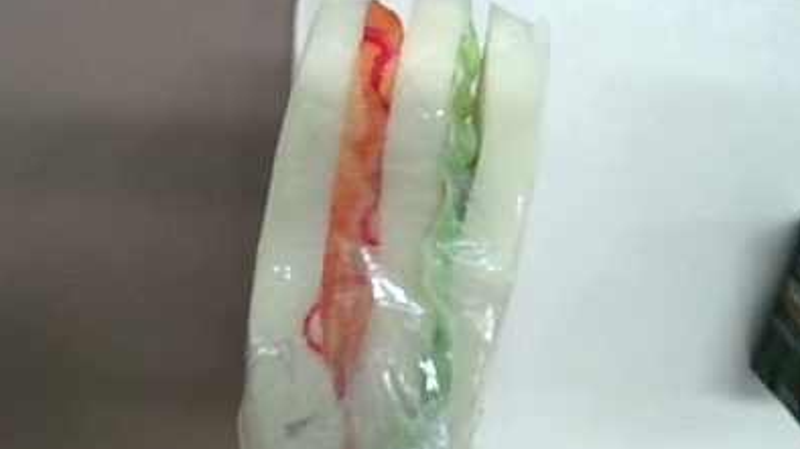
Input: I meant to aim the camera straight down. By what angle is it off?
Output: 15 degrees
